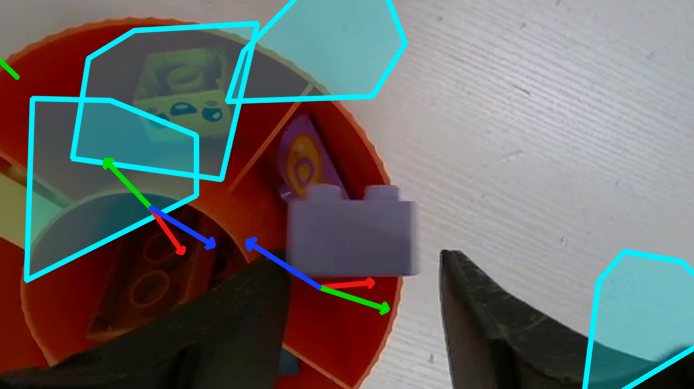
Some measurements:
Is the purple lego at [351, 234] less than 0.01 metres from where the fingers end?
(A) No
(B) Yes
A

